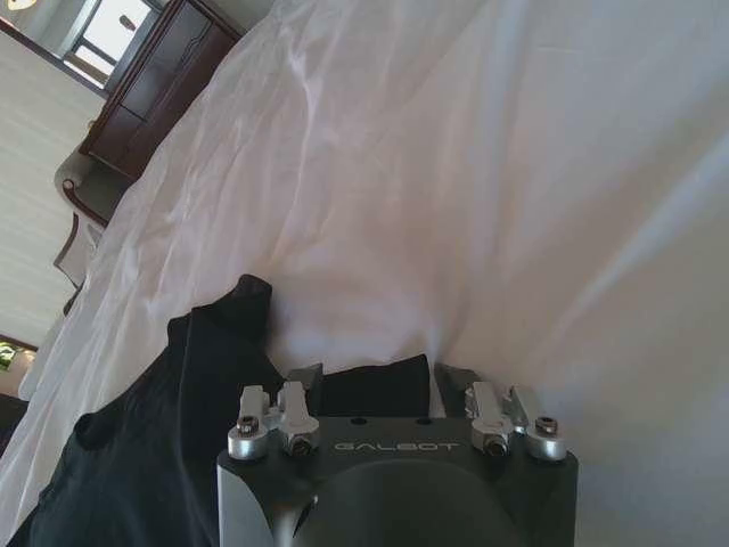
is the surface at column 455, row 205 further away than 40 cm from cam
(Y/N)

N

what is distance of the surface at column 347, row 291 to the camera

24.5 cm

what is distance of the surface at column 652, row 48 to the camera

16.7 cm

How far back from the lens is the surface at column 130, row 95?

252.8 cm

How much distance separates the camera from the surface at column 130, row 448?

34.2 cm

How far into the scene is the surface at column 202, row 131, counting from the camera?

90.2 cm

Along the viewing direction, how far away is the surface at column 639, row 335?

12.8 cm

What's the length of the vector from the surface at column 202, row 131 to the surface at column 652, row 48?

87.6 cm

